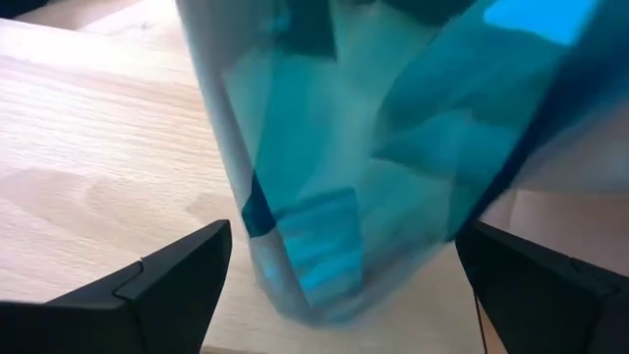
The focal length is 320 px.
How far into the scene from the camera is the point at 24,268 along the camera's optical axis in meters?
0.136

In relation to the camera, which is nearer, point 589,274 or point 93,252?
point 589,274

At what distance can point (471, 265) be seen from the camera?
0.321 ft

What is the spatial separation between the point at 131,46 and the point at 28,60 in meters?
0.064

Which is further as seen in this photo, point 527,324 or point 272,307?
point 272,307

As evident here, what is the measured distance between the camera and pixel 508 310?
8.2 cm

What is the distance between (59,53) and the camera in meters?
0.223

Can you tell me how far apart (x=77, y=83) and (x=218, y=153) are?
0.113 meters

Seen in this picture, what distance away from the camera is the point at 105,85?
210mm

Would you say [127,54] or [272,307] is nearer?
[272,307]

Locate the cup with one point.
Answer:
[334, 168]

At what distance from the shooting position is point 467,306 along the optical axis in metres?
0.155

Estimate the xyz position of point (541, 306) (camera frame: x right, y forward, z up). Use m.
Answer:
(0.051, 0.072, -0.029)

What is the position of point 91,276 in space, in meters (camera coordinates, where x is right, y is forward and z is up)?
(-0.099, 0.138, -0.042)

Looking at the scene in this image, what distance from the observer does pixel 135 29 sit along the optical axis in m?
0.330

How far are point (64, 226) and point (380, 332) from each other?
0.155 metres

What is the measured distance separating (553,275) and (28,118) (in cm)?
25.6

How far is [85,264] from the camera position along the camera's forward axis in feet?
0.461
